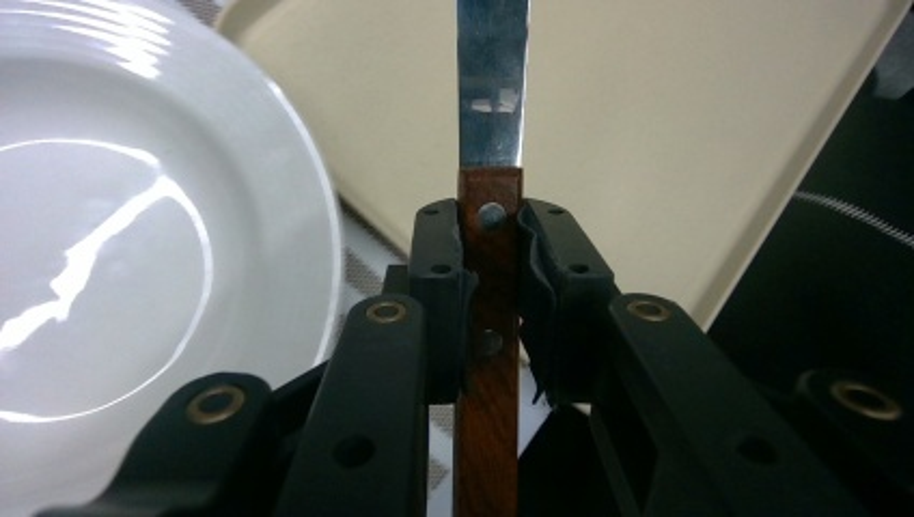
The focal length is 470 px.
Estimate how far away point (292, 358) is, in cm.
17.3
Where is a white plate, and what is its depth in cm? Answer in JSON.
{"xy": [169, 220], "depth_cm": 18.7}
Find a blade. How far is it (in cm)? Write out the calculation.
Location: (486, 78)
Edges: (460, 84), (524, 84)
Size in pixels = 524 - 460 = 64 px
Physical size ≈ 1.2 cm
Distance from the camera = focal length · physical size / size in pixels = 470 · 1.2 / 64 = 8.8 cm
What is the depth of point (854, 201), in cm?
28.4
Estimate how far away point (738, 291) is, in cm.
25.6
